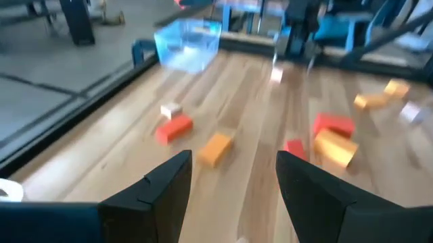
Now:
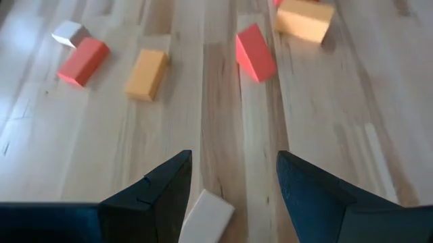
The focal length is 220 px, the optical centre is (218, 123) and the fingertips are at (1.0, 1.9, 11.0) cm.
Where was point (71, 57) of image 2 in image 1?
[167, 123]
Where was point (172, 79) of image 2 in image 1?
[231, 158]
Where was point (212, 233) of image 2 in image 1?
out of view
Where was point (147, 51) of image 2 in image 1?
[219, 135]
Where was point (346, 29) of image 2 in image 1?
[368, 164]
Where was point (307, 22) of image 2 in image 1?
[337, 149]
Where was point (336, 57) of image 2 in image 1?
[358, 180]
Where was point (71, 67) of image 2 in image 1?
[166, 129]
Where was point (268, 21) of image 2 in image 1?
[308, 141]
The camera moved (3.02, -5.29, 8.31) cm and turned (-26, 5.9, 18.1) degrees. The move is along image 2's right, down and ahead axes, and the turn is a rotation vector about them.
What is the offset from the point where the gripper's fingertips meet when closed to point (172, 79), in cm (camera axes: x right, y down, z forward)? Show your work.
Same point in image 1: (231, 158)
Lens distortion: small
Without the rotation = (231, 158) rotated by (26, -5.9, -18.1) degrees = (203, 55)
Shift in x = 203 - 172 = 31 px
Pixels from centre = 203 - 218 = -15 px
Depth = (focal length * move right - pixels from centre * move ahead) / shift = (220 * 3.02 - (-15) * 8.31) / 31 = (664.4 - (-124.65)) / 31 = 789.05 / 31 = 25.5 cm
Right of the camera = (x - centre x) * depth / focal length = (172 - 218) * 25.5 / 220 = -5.3 cm
Down from the camera = (y - centre y) * depth / focal length = (79 - 123) * 25.5 / 220 = -5.1 cm
From the fingertips = (right, down, depth) - fingertips = (-5.3, -5.1, 25.5) - (1.0, 1.9, 11.0) = (-6.3, -7.0, 14.5) cm
If I closed now, would that point be between the fingertips? no
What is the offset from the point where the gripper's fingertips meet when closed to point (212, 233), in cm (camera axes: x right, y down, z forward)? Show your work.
Same point in image 1: out of view, so can't triangulate
Depth ≈ 19.1 cm
Right of the camera ≈ -0.5 cm
Down from the camera ≈ 9.7 cm
From the fingertips = (right, down, depth) - fingertips = (-0.5, 9.7, 19.1) - (1.0, 1.9, 11.0) = (-1.5, 7.8, 8.1) cm
If I closed now, would that point be between the fingertips? no
